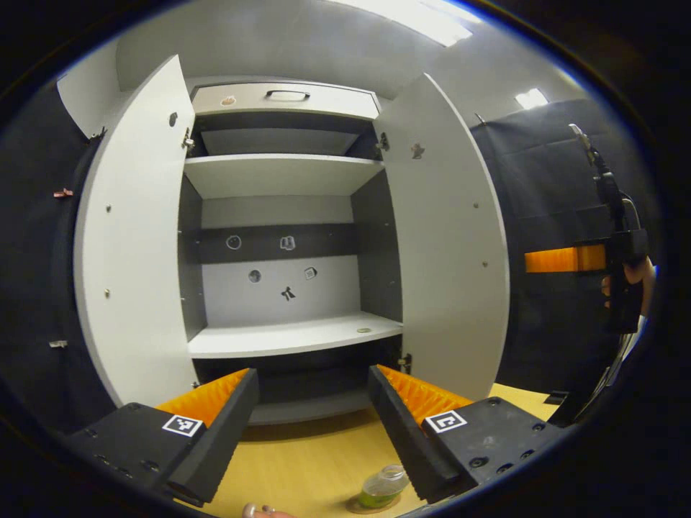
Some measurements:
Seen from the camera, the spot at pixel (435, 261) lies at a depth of 411 millimetres.
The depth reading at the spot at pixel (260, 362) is 617 millimetres.
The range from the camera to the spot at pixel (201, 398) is 83 millimetres.
